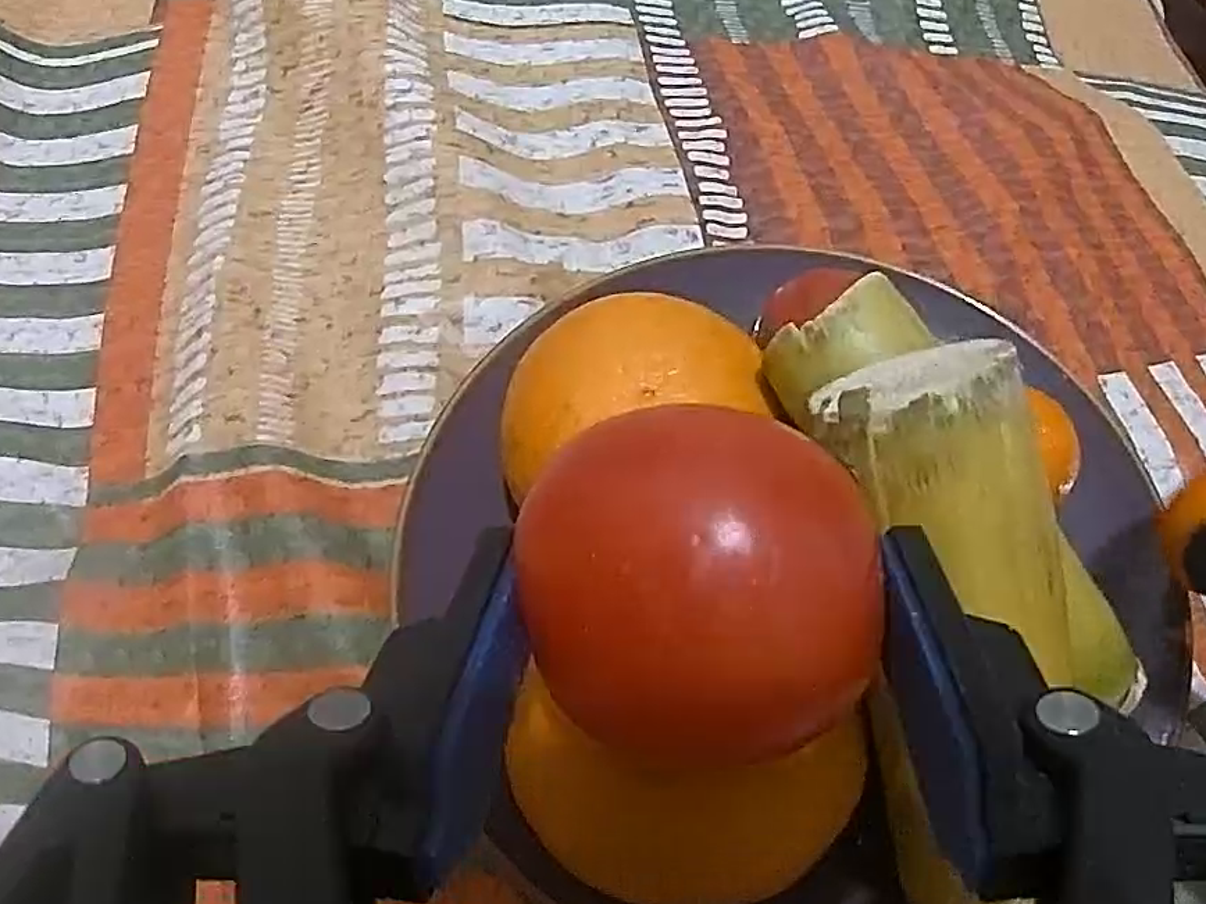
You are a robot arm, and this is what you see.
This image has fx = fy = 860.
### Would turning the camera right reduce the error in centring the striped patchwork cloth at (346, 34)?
no

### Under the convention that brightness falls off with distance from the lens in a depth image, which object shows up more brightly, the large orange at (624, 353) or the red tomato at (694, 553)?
the red tomato

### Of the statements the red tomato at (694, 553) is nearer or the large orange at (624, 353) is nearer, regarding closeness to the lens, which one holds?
the red tomato is nearer

